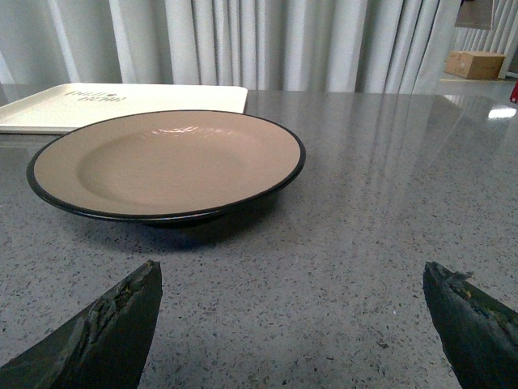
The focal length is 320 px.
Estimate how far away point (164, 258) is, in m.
0.230
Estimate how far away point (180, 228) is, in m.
0.260
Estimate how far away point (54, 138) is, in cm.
44.3
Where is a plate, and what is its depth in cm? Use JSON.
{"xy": [163, 158], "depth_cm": 32.7}
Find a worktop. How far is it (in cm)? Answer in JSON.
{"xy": [340, 244], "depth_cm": 24.6}
